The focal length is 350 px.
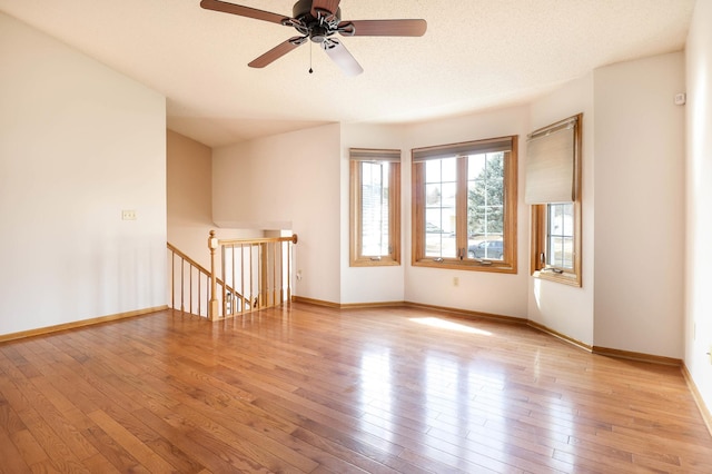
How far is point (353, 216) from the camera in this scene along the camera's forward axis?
4.83 metres

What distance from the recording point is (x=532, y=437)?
1.88 m

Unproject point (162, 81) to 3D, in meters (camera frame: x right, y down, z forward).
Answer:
(-2.32, -1.87, 4.21)

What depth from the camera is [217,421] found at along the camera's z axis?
79.7 inches

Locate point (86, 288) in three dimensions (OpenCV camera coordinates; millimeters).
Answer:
(-3045, 584, 3951)

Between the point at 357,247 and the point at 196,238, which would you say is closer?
the point at 357,247

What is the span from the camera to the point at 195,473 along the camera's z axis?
160 cm

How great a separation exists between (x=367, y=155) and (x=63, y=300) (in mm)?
3899

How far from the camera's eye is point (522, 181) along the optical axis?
4051 millimetres

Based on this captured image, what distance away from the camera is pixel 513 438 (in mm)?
1868

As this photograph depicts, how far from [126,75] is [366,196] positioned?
331 centimetres

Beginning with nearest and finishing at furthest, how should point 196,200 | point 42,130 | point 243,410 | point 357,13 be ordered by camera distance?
point 243,410 < point 357,13 < point 42,130 < point 196,200

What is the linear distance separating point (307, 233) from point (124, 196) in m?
2.34

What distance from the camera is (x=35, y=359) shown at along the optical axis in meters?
2.93

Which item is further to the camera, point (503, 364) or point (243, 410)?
point (503, 364)

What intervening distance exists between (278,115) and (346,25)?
296 centimetres

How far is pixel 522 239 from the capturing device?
4082 millimetres

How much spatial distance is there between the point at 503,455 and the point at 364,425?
729 mm

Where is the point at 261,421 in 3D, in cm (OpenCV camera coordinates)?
(-55, 107, 203)

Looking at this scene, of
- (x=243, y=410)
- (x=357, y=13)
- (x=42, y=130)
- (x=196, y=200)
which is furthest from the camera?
(x=196, y=200)

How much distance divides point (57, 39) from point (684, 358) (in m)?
6.57

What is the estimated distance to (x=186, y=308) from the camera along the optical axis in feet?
20.9

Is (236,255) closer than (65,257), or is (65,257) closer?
(65,257)
